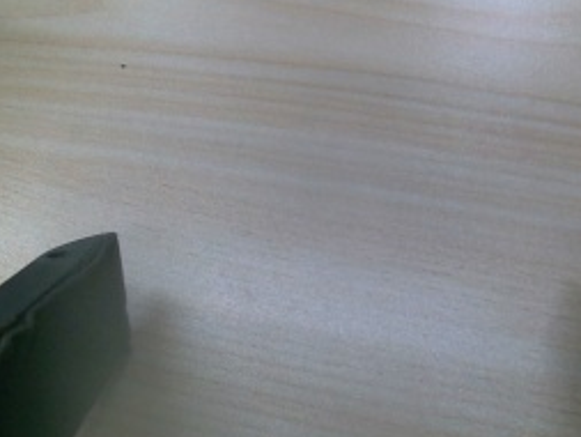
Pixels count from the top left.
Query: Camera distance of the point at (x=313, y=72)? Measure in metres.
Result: I'd estimate 0.131 metres.
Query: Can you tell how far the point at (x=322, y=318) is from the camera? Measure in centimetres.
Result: Maybe 10.0 centimetres.
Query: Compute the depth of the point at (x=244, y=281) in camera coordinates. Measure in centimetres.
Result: The camera is 10.5 centimetres from the point at (x=244, y=281).
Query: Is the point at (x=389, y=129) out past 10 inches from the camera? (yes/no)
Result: no
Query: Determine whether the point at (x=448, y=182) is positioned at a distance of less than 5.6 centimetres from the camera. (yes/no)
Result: no
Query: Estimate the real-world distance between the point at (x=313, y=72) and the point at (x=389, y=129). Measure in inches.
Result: ~1.1 inches
